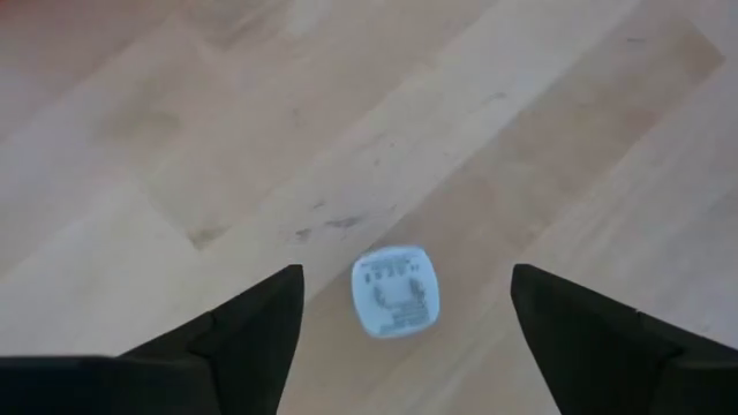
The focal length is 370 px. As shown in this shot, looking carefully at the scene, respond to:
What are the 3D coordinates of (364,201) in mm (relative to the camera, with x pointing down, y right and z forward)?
(-5, -3, 166)

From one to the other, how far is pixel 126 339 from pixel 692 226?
10.17 inches

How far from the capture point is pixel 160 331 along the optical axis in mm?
156

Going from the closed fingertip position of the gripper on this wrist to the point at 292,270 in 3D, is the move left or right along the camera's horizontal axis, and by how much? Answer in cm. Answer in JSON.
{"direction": "left", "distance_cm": 3.2}

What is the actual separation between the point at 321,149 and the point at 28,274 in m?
0.133

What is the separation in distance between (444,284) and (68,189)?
0.550 ft

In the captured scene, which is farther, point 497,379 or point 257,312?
point 497,379

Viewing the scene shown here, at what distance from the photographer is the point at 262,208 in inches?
6.41

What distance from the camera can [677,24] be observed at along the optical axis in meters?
0.182

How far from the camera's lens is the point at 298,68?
6.67 inches

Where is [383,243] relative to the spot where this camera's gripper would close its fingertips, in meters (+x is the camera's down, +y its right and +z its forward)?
(-0.005, -0.005, 0.055)

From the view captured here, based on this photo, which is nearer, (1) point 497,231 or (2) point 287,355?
(2) point 287,355

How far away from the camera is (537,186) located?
17.1cm

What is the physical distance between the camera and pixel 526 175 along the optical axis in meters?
0.171

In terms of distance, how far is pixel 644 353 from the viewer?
0.199 feet

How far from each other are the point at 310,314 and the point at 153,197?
84 millimetres

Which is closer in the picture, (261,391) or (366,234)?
(261,391)

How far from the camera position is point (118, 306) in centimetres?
15.6

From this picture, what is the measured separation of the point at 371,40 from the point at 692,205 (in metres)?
0.170

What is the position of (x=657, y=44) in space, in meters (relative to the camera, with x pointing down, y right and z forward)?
(-0.082, 0.140, 0.181)

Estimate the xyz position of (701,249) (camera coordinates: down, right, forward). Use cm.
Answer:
(1.8, 15.4, 17.3)

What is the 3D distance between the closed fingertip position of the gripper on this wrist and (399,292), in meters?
0.022

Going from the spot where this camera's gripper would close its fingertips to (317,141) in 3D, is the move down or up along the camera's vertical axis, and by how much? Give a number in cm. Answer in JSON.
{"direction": "up", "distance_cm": 5.1}

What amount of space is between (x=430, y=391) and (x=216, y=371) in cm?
12.4

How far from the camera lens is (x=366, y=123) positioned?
0.169 metres
